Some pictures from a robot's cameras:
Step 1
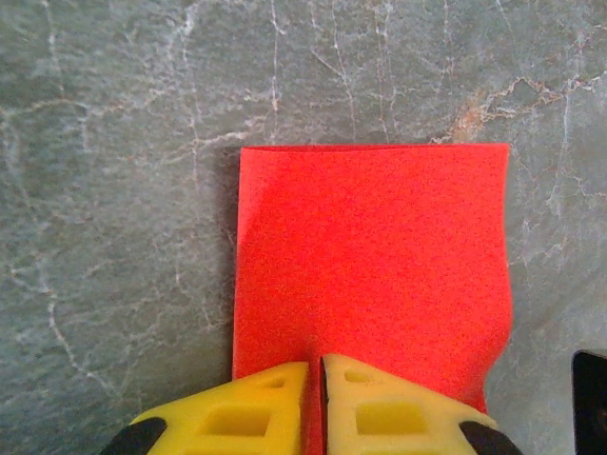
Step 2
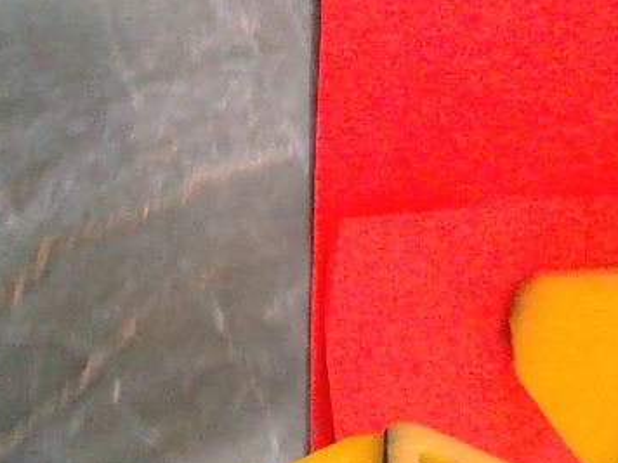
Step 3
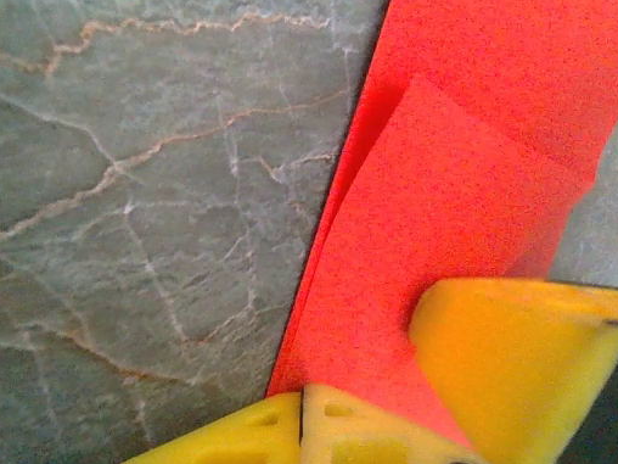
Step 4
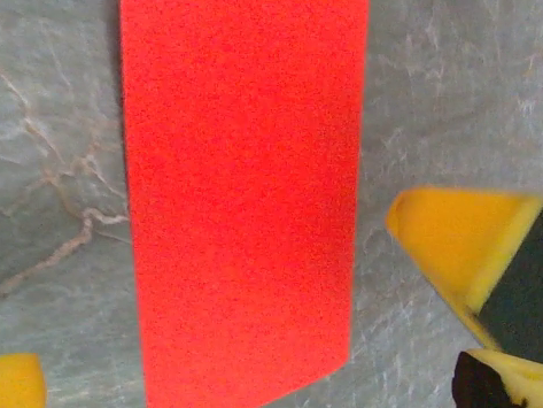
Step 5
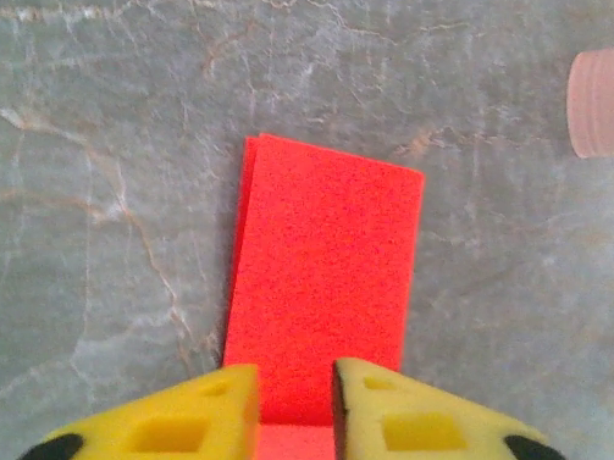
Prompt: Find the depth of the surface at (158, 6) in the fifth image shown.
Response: about 13.6 cm

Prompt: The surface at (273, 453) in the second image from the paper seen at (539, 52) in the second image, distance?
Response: about 7.9 cm

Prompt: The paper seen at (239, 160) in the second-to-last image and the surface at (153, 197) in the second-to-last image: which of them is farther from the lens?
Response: the paper seen at (239, 160) in the second-to-last image

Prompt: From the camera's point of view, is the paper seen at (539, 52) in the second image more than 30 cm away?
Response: no

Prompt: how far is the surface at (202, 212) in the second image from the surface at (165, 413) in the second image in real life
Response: about 2.9 cm

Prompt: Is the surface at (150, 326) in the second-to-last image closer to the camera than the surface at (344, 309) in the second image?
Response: no

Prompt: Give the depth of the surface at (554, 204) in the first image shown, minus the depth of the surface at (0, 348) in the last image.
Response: 4.2 cm

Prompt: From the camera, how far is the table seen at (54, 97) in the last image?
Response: about 11.8 cm

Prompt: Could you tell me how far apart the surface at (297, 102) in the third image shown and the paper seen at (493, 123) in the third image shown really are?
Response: about 5.4 cm

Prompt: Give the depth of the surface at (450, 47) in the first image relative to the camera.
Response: about 10.5 cm

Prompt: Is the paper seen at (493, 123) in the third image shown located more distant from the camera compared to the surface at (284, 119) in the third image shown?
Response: yes

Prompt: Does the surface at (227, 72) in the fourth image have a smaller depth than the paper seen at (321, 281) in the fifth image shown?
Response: yes

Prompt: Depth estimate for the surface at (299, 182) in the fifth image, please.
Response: about 16.9 cm

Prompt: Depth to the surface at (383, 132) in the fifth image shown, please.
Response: about 21.8 cm

